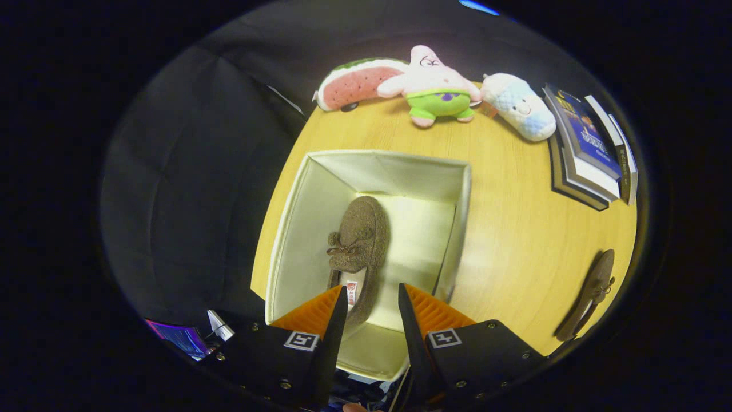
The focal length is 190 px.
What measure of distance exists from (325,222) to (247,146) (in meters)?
0.703

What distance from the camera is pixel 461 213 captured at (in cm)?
14.2

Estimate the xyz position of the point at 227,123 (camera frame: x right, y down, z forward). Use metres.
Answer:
(-0.604, -0.431, 0.516)

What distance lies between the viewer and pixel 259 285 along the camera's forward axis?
0.418 m

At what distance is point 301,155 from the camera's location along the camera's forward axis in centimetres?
46.6

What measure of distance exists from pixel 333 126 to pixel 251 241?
67.8cm

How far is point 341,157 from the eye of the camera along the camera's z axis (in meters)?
0.209

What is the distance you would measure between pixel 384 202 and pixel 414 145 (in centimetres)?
15.1

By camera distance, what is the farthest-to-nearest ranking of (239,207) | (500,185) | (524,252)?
(239,207) → (500,185) → (524,252)

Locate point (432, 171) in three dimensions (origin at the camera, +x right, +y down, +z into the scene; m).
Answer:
(0.063, -0.050, 0.186)

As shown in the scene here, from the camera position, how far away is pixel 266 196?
78.3 centimetres

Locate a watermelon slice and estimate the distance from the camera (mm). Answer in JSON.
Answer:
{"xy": [357, 84], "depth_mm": 351}

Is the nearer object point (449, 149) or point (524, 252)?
point (524, 252)

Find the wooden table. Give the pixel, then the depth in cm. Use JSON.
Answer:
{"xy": [514, 229], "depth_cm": 25.1}

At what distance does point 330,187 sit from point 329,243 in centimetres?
9.8

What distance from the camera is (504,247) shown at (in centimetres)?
25.2

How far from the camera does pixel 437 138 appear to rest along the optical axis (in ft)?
1.115

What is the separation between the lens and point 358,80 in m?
0.338

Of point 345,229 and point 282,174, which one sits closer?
point 345,229

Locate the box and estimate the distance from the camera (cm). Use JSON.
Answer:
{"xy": [418, 248], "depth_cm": 29.9}
